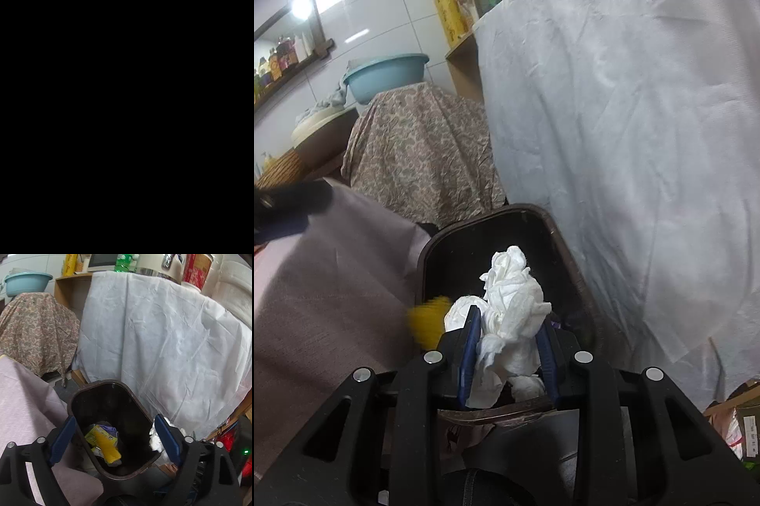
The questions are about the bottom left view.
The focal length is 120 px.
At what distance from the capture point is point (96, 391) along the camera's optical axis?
397 millimetres

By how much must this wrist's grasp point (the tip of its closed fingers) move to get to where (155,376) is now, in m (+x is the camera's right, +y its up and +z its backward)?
(0.100, 0.051, -0.216)

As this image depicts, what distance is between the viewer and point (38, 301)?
39.4cm

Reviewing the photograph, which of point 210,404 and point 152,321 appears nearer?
point 210,404

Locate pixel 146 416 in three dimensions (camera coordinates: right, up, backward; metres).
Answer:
(0.062, -0.110, -0.348)

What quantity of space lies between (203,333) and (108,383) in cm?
33.2

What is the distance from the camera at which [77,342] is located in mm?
775

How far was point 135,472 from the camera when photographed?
8.72 inches

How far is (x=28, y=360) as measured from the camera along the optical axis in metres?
0.54

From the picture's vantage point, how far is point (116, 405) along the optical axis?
468 mm

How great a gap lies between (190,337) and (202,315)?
0.07 m

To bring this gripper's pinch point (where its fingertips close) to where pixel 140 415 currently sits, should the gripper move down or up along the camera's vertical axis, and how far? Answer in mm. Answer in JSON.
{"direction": "down", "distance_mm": 75}

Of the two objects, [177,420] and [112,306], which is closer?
[177,420]

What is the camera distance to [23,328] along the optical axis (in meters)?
0.41

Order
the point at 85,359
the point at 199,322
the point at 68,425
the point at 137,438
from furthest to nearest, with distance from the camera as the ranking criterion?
the point at 85,359 → the point at 137,438 → the point at 199,322 → the point at 68,425

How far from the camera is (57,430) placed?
7.6 cm

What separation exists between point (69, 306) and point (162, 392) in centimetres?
115.5

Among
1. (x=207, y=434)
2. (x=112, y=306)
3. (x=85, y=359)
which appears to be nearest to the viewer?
(x=207, y=434)

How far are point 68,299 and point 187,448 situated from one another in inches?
50.17

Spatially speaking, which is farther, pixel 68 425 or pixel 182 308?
pixel 182 308

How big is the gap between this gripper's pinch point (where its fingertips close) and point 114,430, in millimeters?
455

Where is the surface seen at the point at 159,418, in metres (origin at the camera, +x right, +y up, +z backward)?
(0.031, -0.036, -0.103)

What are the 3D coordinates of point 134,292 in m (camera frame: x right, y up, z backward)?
(0.037, 0.289, -0.311)

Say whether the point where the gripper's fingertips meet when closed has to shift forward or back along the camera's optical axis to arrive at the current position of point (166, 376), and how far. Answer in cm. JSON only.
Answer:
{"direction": "forward", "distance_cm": 19.2}

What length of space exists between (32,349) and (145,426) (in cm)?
70.9

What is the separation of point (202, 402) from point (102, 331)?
426mm

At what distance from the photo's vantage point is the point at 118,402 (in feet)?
1.49
